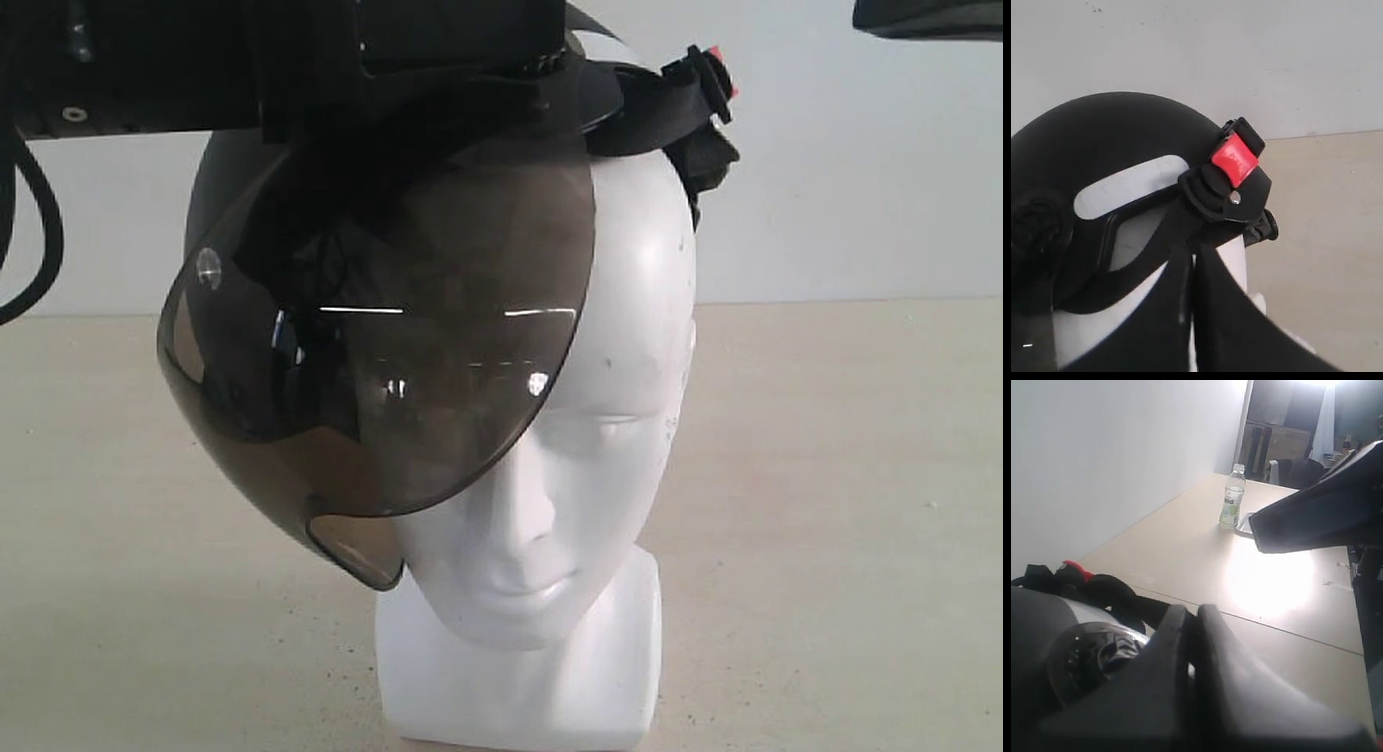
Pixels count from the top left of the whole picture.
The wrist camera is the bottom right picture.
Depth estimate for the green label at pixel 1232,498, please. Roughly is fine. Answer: Roughly 88 centimeters from the viewpoint.
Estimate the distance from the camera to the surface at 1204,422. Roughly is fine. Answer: Depth: 104 centimeters.
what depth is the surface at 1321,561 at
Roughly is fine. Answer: I'd say 80 centimeters.
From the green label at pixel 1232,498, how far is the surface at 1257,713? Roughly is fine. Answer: About 84 centimeters.
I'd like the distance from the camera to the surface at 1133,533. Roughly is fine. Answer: Approximately 79 centimeters.
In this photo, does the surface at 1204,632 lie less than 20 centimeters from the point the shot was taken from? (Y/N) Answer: Y
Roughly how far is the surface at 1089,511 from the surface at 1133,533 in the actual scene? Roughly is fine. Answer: approx 17 centimeters
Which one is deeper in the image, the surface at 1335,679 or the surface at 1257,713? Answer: The surface at 1335,679 is further.
